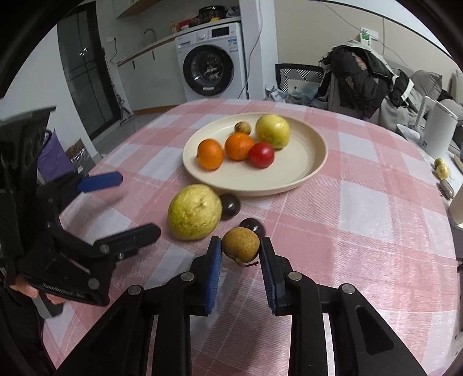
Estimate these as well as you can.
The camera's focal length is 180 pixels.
Q1. So between the tomato near (x=261, y=153) and the yellow-green fruit near (x=195, y=209), which one is the smaller item in reality?
A. the tomato
B. the yellow-green fruit
A1. A.

Q2. The yellow-green fruit near (x=195, y=209) is where the plate near (x=304, y=156) has to end up. Which way does it move, left or right?
A. right
B. left
A2. B.

Q3. From where the camera sits, is the yellow-green fruit near (x=195, y=209) closer or farther than the tomato near (x=261, y=153)?
A. closer
B. farther
A3. A.

Q4. Benchmarked against the plate near (x=304, y=156), is the yellow-green fruit near (x=195, y=209) farther or closer from the viewer's standpoint?
A. farther
B. closer
A4. B.

